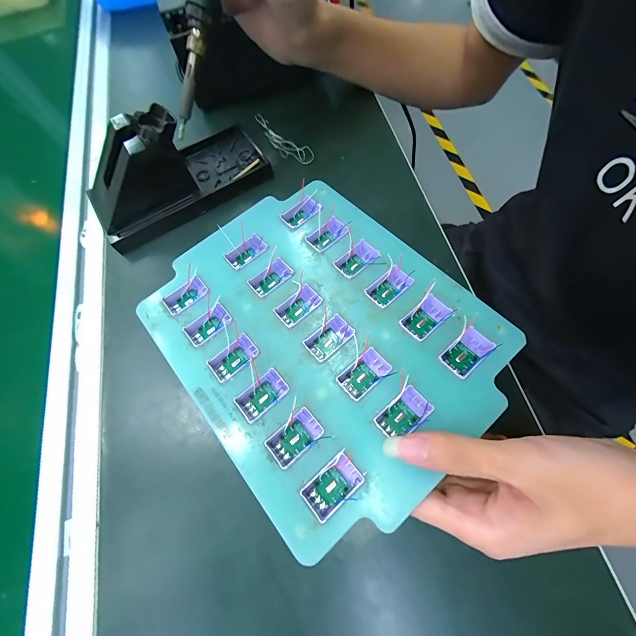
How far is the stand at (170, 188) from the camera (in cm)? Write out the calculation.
Edges: (91, 204), (241, 128)
True span ≈ 14.9 cm
Span in the image = sqrt((241 - 91)^2 + (204 - 128)^2) = 168 px
Focal length ≈ 300 px
Depth = focal length * true span / span in the image = 300 * 14.9 / 168 = 26.6 cm
